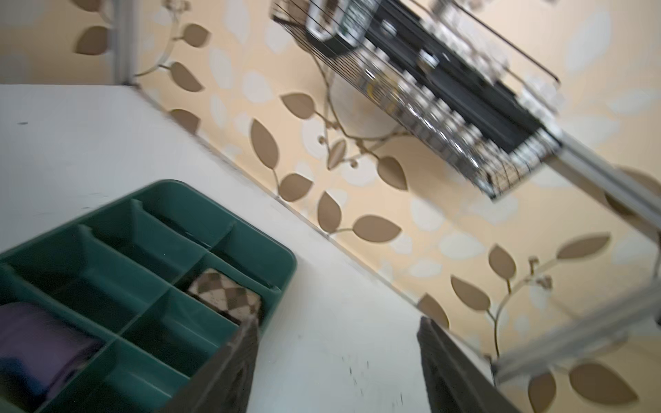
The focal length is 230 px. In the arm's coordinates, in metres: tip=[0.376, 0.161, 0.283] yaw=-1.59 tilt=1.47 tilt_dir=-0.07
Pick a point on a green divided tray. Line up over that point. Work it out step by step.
Green divided tray: at (287, 259)
Where the gripper would land: below the image
Error right in the image ≈ 0.021 m
Error up in the image ≈ 0.209 m
Image right, in the arm's axes = (cos(yaw), sin(yaw)) = (cos(-1.59), sin(-1.59)) = (-0.019, -1.000)
Image up, in the arm's axes = (-sin(yaw), cos(yaw)) = (1.000, -0.019)
Move = error right * image right + error up * image up = 0.021 * (-0.019, -1.000) + 0.209 * (1.000, -0.019) = (0.209, -0.025) m
Goal = tip + move = (0.376, 0.161) + (0.209, -0.025) = (0.585, 0.136) m
Length of the move = sqrt(0.209^2 + (-0.025)^2) = 0.210 m
Already lined up (within 0.02 m)? 0.210 >= 0.02, so no
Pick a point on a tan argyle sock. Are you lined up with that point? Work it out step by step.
Tan argyle sock: at (226, 295)
Where the gripper would land: below the image
Error right in the image ≈ -0.045 m
Error up in the image ≈ 0.138 m
Image right, in the arm's axes = (cos(yaw), sin(yaw)) = (cos(-1.59), sin(-1.59)) = (-0.019, -1.000)
Image up, in the arm's axes = (-sin(yaw), cos(yaw)) = (1.000, -0.019)
Move = error right * image right + error up * image up = -0.045 * (-0.019, -1.000) + 0.138 * (1.000, -0.019) = (0.139, 0.042) m
Goal = tip + move = (0.376, 0.161) + (0.139, 0.042) = (0.515, 0.203) m
Length of the move = sqrt(0.139^2 + 0.042^2) = 0.145 m
Lined up (within 0.02 m)? 0.145 >= 0.02, so no
